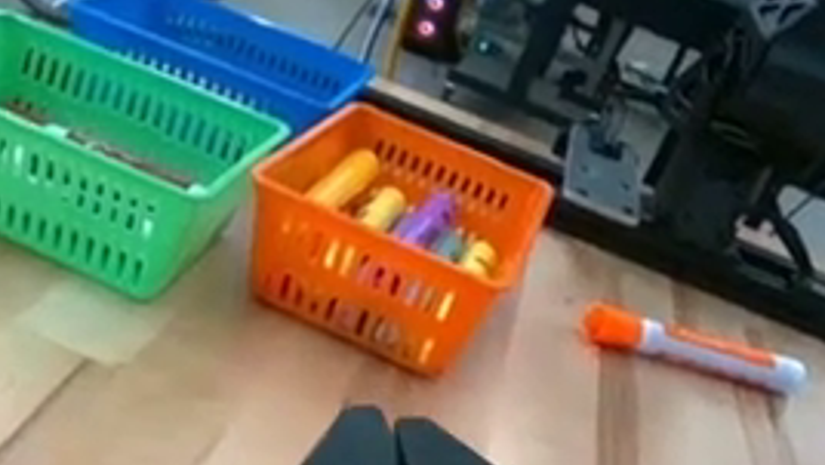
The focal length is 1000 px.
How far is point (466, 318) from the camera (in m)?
0.388
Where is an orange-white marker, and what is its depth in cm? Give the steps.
Pixel: (620, 331)
Endpoints: (586, 320), (802, 383)
Size in the image = √((802 − 586)² + (383 − 320)²) = 225 px
Actual size ≈ 11.8 cm
Depth = focal length × actual size ÷ size in the image = 1000 × 11.8 ÷ 225 = 52.4 cm
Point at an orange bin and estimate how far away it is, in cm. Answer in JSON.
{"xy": [340, 275], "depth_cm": 39.8}
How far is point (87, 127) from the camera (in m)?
0.475
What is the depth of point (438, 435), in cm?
9.9
